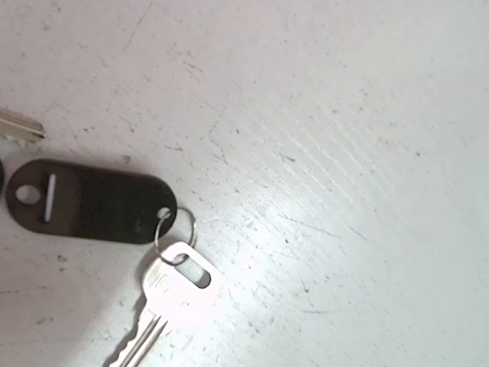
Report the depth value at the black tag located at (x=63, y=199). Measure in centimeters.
I'd estimate 13.5 cm.
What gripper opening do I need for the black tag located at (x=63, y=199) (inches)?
Close to 0.8 in.
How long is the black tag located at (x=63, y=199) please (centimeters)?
That's around 5.0 cm.
